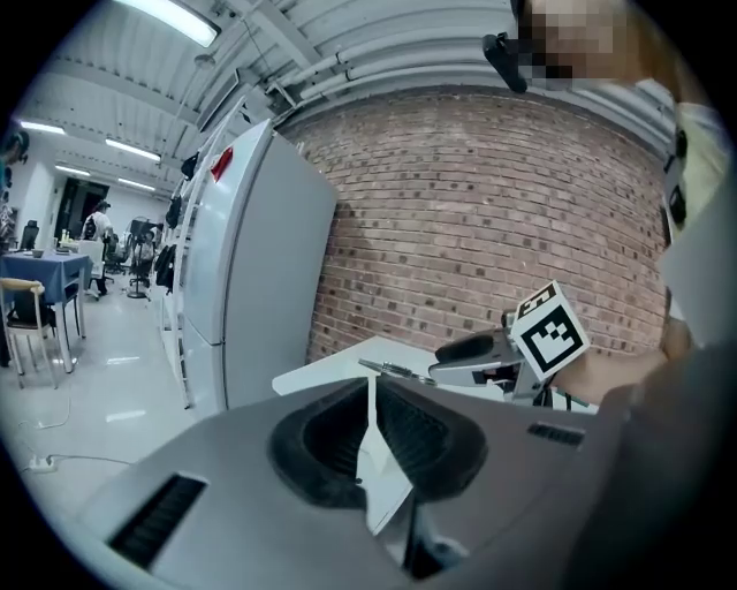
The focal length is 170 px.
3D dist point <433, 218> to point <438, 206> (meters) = 0.07
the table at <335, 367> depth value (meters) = 0.47
